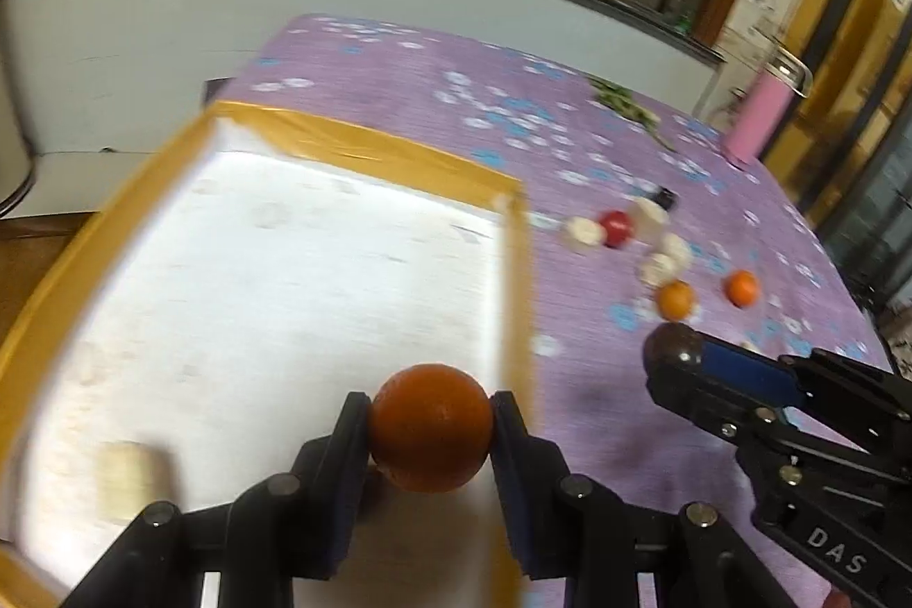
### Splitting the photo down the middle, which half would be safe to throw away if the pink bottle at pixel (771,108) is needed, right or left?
Left

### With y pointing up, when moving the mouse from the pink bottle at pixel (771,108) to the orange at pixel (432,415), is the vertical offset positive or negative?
Negative

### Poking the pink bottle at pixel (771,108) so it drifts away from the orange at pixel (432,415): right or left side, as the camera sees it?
Left

